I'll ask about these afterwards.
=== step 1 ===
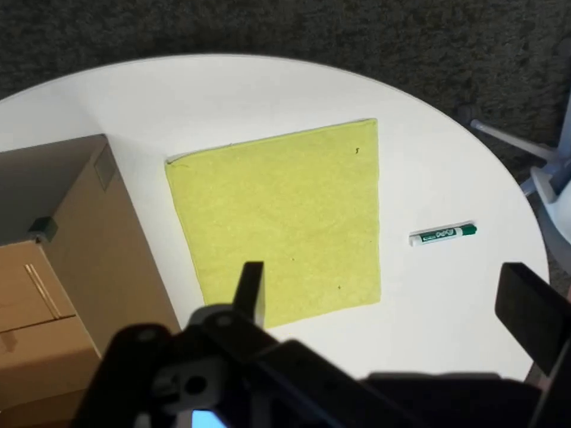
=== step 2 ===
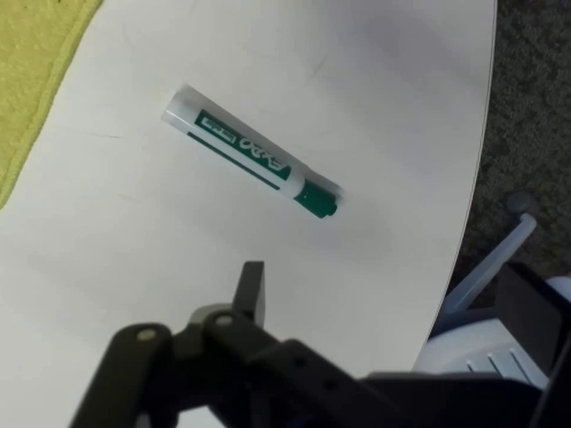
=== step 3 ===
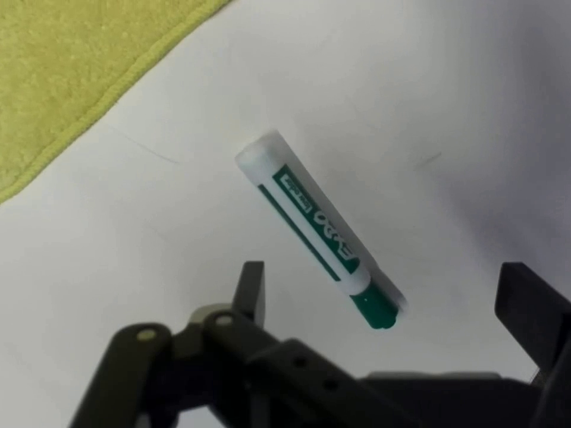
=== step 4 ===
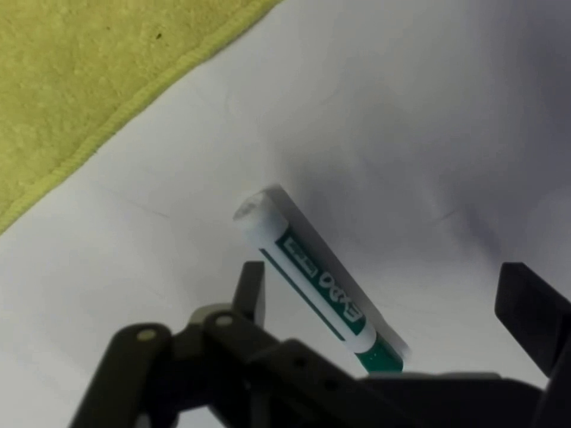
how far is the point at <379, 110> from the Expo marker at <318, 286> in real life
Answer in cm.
7.9
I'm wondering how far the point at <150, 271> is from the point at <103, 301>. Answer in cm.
3.0
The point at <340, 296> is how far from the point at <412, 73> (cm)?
10.0
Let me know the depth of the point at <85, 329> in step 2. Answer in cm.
32.2
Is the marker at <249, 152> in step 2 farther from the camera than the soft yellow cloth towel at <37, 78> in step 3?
Yes.
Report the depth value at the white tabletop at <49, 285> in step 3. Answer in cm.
24.5
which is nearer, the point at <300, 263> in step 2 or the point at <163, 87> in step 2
point at <163, 87> in step 2
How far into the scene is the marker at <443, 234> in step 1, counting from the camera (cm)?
75.0
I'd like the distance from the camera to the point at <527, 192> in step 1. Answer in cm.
143.3
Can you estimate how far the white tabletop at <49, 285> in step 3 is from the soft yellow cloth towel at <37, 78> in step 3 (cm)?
11.0
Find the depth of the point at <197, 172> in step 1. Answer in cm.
63.7
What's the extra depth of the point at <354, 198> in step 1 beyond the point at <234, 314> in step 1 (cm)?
57.8
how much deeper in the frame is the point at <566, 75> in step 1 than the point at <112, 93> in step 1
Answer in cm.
83.5
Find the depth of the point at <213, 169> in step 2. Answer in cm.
27.7
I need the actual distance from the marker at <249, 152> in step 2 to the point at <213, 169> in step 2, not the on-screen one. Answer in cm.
3.2
